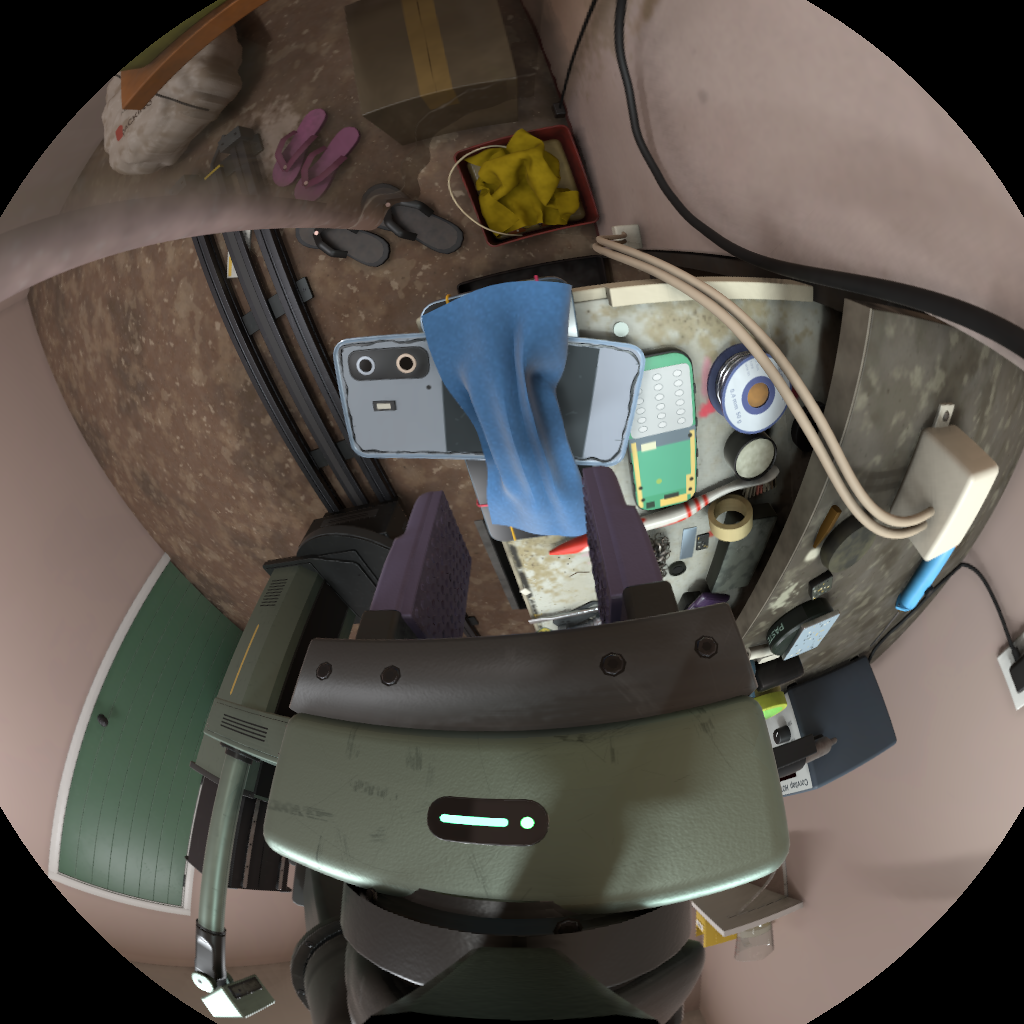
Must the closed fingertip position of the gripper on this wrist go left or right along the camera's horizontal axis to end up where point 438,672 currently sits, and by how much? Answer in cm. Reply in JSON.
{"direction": "left", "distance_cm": 1.7}

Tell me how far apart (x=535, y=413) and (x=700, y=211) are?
0.860 ft

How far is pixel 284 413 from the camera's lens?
2.672ft

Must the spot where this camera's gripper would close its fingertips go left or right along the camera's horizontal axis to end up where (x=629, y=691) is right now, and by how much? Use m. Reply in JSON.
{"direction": "right", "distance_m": 0.017}

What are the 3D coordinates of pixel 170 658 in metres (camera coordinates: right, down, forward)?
(-1.890, 0.811, 1.197)

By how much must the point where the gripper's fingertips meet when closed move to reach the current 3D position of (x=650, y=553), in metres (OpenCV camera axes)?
(0.031, 0.008, -0.049)

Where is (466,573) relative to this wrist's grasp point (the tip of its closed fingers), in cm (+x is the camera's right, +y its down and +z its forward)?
(-2.1, 2.1, 0.4)

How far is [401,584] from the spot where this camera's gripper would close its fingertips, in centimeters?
5.5

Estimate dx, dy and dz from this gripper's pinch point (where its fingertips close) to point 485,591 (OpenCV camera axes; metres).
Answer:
(-0.105, 0.301, 1.205)

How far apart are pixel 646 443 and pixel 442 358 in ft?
0.404

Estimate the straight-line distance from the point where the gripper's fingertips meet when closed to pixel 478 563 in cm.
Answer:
111.7

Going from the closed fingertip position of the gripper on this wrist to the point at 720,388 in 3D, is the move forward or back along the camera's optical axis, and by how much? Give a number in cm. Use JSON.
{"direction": "forward", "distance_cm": 3.6}

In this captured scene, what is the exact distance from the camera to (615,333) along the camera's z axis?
0.528 feet

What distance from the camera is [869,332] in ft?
0.244

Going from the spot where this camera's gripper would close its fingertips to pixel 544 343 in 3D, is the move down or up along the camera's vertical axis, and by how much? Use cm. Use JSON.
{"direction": "up", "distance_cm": 7.6}

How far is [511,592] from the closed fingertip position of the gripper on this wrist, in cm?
63.5

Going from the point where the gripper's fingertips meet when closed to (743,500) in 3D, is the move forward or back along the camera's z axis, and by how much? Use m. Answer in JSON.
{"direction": "forward", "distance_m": 0.086}

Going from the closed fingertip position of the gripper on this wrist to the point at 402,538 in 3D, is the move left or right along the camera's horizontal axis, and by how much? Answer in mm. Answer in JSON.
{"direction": "left", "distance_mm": 37}

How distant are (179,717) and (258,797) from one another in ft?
5.098

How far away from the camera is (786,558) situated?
0.162m
